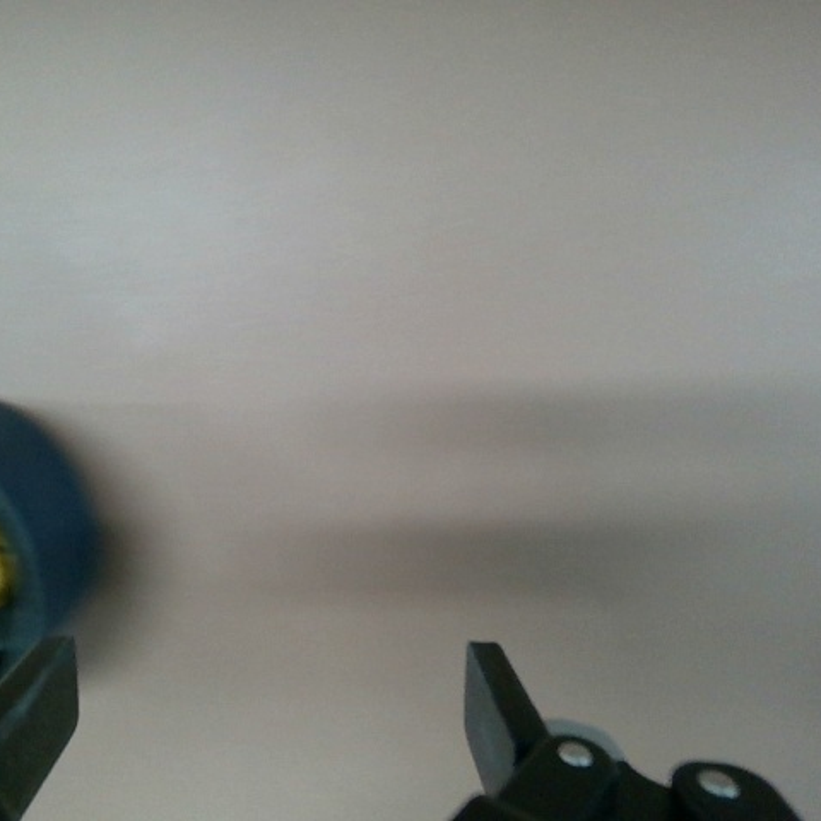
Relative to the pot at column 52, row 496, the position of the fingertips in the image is lower.
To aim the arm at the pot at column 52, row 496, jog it 4.7 inches to the left and 0.0 inches up.
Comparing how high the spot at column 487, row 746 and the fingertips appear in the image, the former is lower.
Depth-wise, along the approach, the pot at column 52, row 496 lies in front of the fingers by 6.3 inches.
